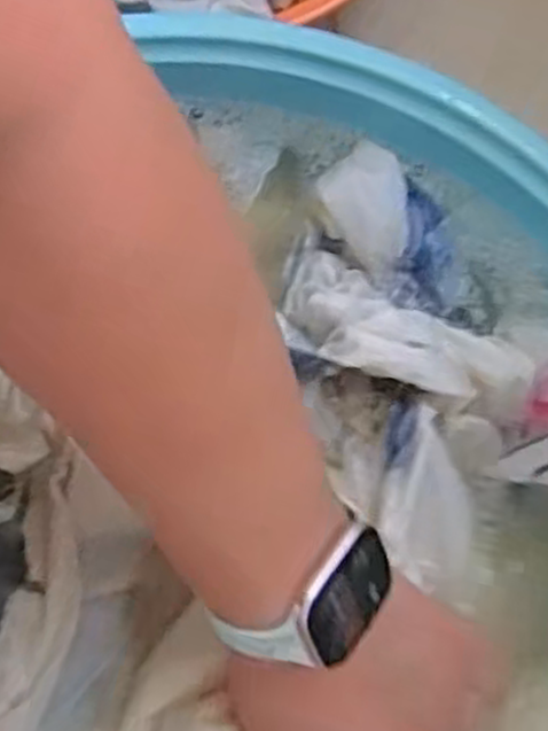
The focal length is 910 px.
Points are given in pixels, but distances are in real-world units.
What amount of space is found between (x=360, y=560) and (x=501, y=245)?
7.50 inches

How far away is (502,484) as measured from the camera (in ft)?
1.41

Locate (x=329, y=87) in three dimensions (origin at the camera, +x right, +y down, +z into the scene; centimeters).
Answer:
(2.8, -13.8, 43.4)

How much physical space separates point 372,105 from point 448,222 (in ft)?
0.23

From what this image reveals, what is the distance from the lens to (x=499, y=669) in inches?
16.56

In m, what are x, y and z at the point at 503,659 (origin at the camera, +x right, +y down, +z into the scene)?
(0.097, 0.119, 0.421)

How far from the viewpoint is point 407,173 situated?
1.510ft

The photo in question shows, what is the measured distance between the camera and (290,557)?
12.16 inches

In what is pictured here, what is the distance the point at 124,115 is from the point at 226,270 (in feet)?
0.19

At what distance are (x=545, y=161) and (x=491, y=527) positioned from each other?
0.17 meters

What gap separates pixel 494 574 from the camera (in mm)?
421

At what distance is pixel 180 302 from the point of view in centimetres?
23.8

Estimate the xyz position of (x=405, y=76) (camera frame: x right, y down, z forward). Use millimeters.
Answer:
(64, -142, 427)

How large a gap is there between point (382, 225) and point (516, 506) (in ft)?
0.47

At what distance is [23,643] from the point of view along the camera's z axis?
407 mm

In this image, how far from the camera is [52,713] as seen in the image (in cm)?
41.2

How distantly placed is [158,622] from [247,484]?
17.3 cm

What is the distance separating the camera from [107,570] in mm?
414
